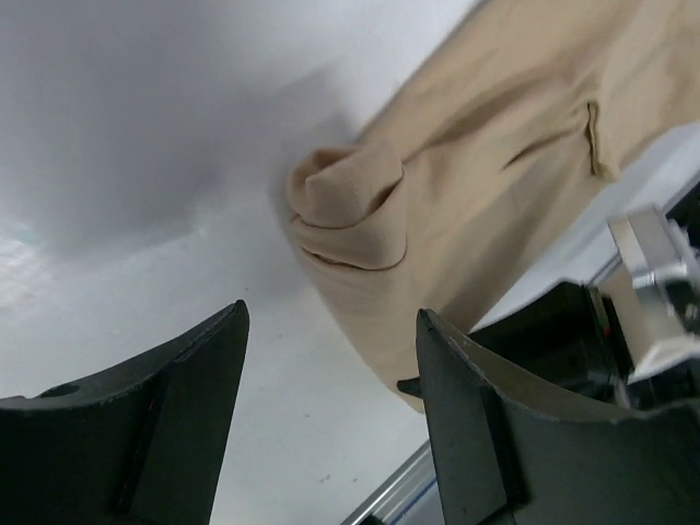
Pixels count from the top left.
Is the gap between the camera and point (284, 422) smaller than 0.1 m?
No
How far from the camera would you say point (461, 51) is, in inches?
8.2 in
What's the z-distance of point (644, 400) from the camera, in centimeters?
24.5 cm
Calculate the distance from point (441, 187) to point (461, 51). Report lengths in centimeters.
6.8 cm
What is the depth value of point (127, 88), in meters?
0.141 m
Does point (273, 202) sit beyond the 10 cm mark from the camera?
Yes
